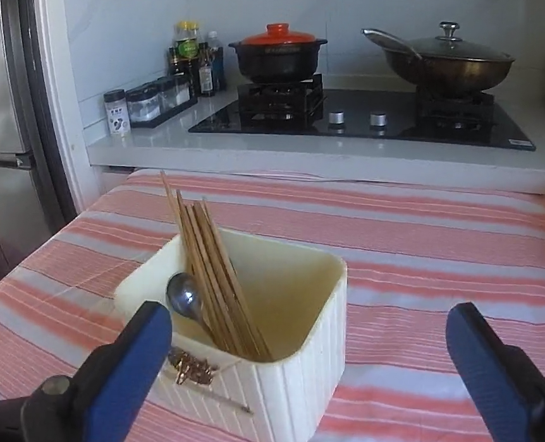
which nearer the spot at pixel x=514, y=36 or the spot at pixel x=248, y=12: The spot at pixel x=514, y=36.
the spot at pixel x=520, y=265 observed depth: 0.44 metres.
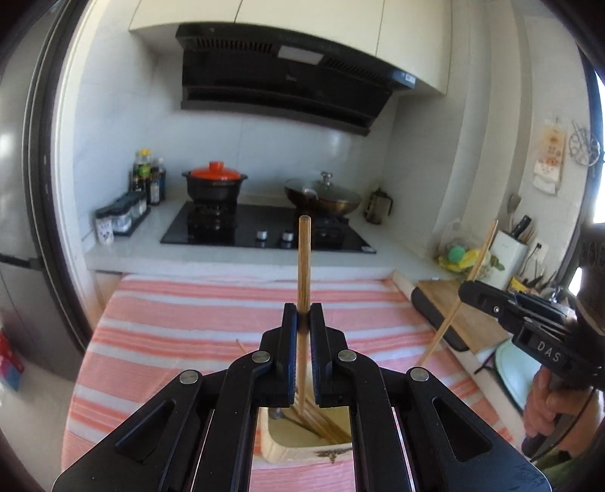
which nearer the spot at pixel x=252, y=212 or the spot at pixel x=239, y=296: The spot at pixel x=239, y=296.
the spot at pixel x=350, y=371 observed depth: 0.07 metres.
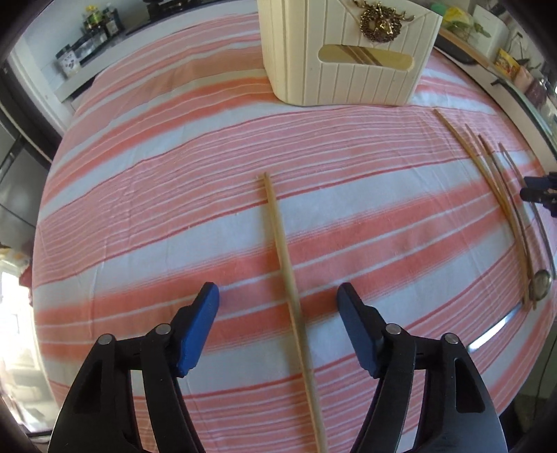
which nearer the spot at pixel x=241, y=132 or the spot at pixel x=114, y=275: The spot at pixel x=114, y=275.
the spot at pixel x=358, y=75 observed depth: 0.14 metres.
